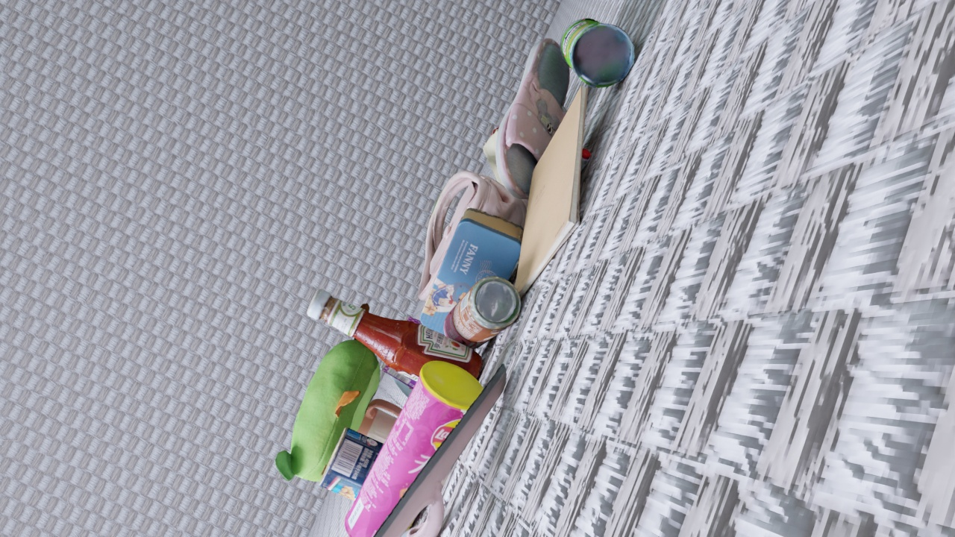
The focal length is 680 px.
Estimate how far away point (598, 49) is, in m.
0.825
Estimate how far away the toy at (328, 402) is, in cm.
93.5
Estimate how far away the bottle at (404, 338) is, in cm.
78.3
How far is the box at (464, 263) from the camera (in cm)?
87.1
